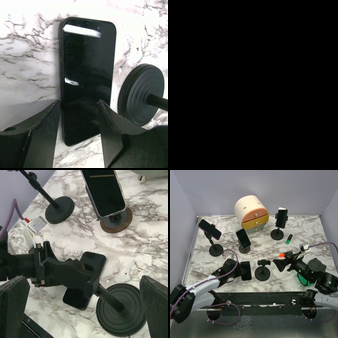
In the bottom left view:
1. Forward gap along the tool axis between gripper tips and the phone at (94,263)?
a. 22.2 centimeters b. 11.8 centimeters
a
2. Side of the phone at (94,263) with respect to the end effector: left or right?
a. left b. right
b
